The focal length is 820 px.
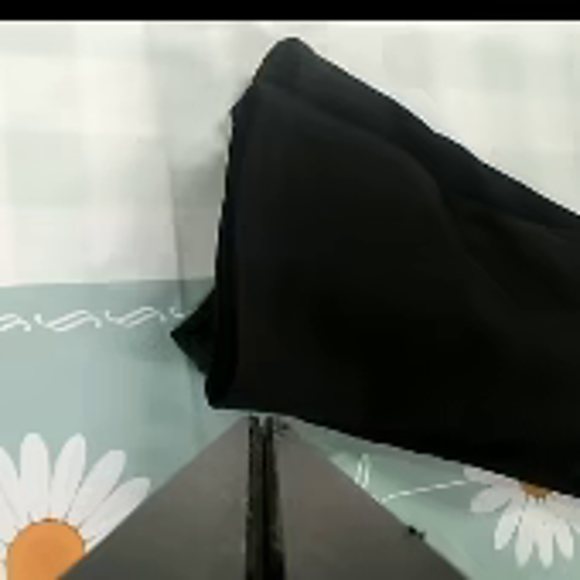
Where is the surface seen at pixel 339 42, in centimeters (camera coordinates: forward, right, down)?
(50.2, 3.0, -15.0)

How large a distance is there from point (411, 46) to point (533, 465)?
0.908 ft

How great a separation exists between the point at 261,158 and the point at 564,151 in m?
0.242

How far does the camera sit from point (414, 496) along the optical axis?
18.79 inches

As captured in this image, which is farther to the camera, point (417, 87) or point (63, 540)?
point (417, 87)

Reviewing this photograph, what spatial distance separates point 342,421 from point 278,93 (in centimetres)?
18.7

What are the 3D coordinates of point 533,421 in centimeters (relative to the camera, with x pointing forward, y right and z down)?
(51.3, 15.3, 8.2)

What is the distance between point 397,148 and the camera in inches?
19.45

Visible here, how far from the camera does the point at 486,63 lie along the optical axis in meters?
0.554

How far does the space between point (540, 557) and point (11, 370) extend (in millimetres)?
342

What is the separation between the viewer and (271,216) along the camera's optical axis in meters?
0.449

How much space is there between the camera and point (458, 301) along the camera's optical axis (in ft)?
1.608

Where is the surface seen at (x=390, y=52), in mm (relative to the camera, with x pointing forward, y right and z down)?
(519, 63, -148)

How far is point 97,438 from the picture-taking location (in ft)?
1.306

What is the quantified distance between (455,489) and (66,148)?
296 mm

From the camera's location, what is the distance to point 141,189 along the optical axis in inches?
16.93

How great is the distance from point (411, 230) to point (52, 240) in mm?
204

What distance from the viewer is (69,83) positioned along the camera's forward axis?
42.1cm

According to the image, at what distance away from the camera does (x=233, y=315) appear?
43.3 centimetres
